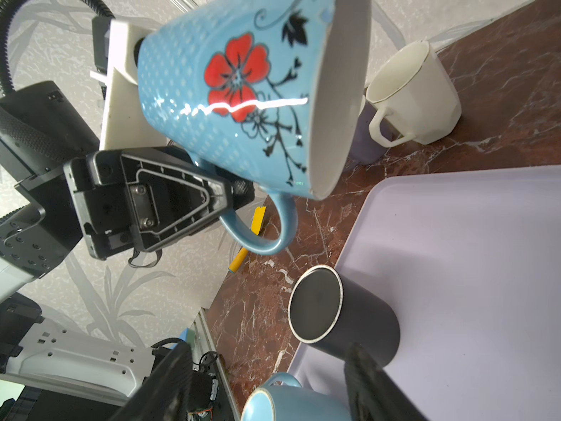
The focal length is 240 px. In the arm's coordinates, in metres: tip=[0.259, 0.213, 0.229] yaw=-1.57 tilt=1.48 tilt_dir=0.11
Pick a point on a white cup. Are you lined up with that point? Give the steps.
White cup: at (413, 93)
Spot straight below the gripper: below the picture
Offset right in the picture ≈ 0.150 m
Offset up in the picture ≈ 0.268 m
Picture right, in the arm's axes = (cos(yaw), sin(yaw)) = (cos(-1.57), sin(-1.57)) = (0.001, -1.000)
Picture up, in the arm's axes = (-sin(yaw), cos(yaw)) = (1.000, 0.001)
Move = offset right × picture right + offset up × picture up = 0.150 × (0.001, -1.000) + 0.268 × (1.000, 0.001) = (0.268, -0.150) m
Target = tip + move = (0.259, 0.213) + (0.268, -0.150) = (0.527, 0.063) m
Distance to move = √(0.268² + (-0.150)²) = 0.307 m
Lined up (within 0.02 m)? 0.307 ≥ 0.02, so no
